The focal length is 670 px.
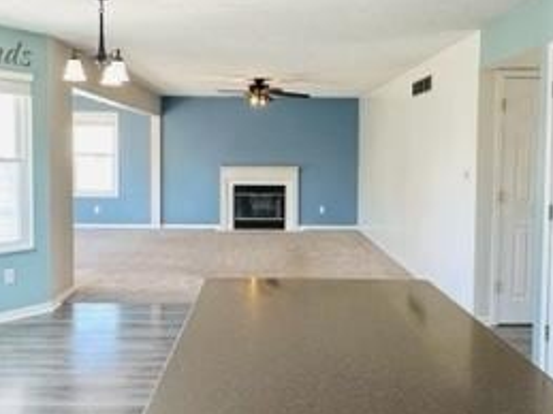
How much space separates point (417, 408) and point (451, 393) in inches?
4.8

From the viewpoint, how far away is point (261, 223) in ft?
39.6

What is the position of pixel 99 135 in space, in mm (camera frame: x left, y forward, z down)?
(3175, 11846, -1290)

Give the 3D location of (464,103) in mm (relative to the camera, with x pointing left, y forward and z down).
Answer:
(-1619, 5744, -900)

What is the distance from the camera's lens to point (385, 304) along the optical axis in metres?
2.30

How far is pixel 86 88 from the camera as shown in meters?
6.82

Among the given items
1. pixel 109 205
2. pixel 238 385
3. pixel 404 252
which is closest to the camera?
pixel 238 385

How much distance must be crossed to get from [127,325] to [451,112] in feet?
11.3

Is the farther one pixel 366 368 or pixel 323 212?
pixel 323 212

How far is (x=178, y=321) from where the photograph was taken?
5517 mm

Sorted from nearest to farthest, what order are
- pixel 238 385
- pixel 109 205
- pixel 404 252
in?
pixel 238 385, pixel 404 252, pixel 109 205

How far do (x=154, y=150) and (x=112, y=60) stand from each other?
763 centimetres

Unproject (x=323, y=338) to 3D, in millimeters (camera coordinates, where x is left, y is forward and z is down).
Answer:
(-129, 1868, 363)

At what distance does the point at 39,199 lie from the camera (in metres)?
5.58

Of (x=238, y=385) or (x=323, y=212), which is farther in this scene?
(x=323, y=212)

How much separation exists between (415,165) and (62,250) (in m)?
3.97

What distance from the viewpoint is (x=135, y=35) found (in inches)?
216

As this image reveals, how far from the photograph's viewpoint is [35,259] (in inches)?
221

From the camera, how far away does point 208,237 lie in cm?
1075

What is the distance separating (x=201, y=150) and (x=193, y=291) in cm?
546

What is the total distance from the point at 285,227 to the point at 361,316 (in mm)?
9913

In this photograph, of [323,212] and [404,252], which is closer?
[404,252]

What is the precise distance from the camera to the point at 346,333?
1914mm
